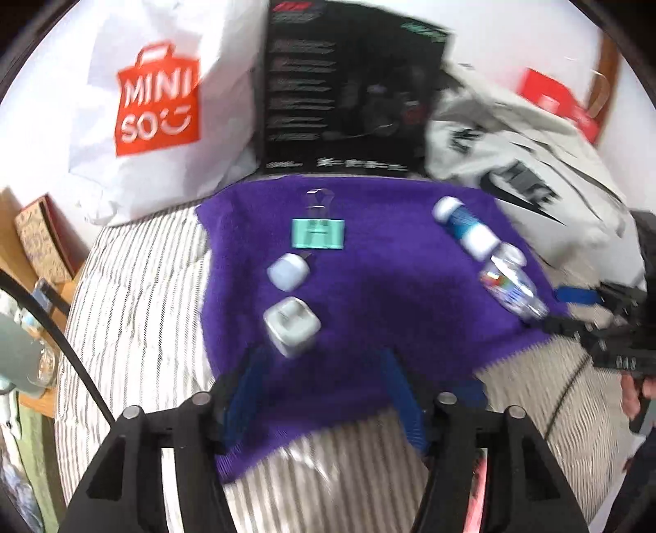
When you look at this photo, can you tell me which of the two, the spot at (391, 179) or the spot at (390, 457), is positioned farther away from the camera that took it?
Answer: spot at (391, 179)
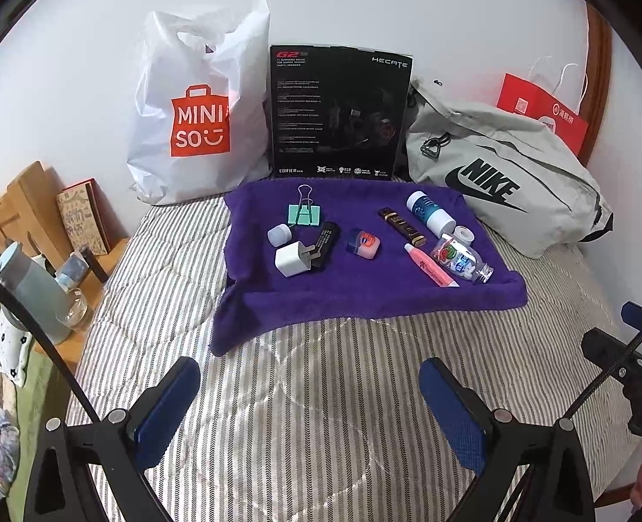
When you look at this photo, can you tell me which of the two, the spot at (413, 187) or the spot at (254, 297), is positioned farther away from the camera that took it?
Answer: spot at (413, 187)
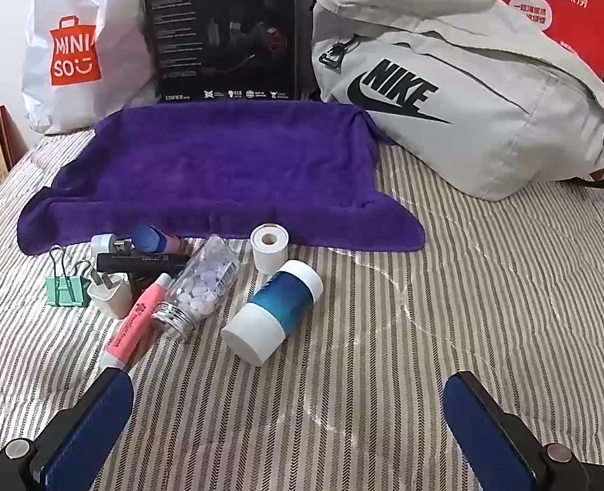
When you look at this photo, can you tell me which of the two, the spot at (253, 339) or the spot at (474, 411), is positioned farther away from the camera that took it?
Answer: spot at (253, 339)
